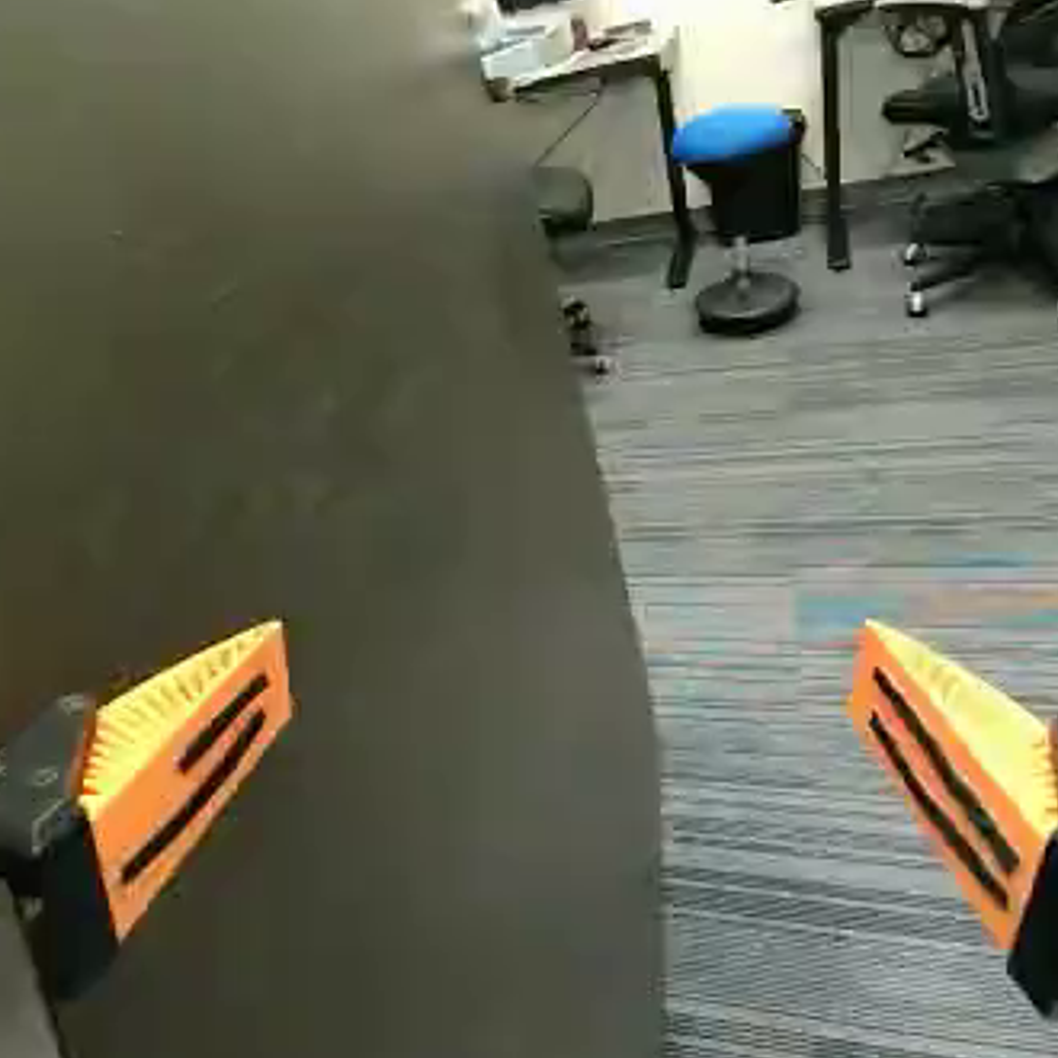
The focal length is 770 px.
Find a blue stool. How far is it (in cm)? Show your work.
Pixel: (735, 149)
Endpoints: (738, 107), (738, 335)
Size in the image = 335 − 107 = 228 px
Actual size ≈ 60.0 cm
Distance = focal length × actual size / size in the image = 770 × 60.0 / 228 = 202.6 cm
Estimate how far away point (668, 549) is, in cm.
155.8
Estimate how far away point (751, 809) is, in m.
1.07
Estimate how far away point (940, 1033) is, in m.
0.82
